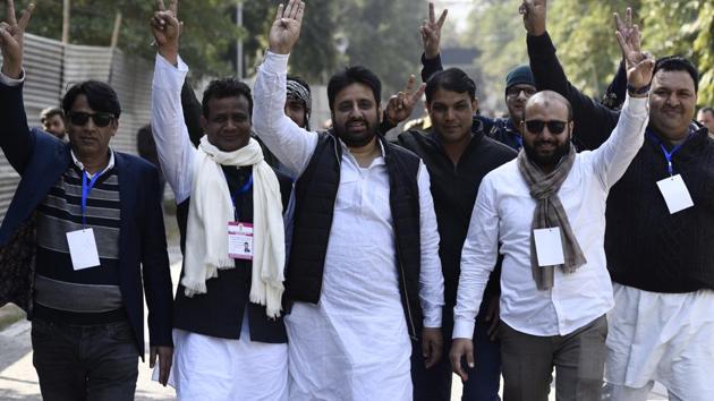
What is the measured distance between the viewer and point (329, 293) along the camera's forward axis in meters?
4.75

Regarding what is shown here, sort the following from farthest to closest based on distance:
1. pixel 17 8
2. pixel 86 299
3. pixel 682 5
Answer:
1. pixel 17 8
2. pixel 682 5
3. pixel 86 299

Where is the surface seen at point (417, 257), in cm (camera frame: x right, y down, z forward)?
(29, 27, 487)

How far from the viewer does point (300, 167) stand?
4.86 m

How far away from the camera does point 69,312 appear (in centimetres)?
452

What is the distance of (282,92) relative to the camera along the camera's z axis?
4.55 m

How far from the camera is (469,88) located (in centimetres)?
537

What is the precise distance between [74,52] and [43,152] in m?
10.9

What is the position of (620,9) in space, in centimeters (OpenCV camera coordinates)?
(581, -421, 2270)

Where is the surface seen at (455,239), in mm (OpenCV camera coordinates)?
(503, 201, 5281)

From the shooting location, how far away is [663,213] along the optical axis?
16.5ft

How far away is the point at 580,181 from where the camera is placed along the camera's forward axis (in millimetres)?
4852

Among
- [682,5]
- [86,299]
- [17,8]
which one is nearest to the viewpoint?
[86,299]

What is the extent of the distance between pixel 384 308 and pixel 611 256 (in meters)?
1.26

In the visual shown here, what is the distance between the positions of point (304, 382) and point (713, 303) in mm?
2035

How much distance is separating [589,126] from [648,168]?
0.38 meters

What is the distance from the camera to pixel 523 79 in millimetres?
6430

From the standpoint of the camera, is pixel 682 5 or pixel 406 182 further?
pixel 682 5

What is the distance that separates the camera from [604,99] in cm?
619

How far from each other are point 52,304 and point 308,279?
1.14 meters

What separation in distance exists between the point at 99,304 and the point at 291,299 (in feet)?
2.87

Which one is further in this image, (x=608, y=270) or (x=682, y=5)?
(x=682, y=5)

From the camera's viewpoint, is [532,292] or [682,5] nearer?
[532,292]
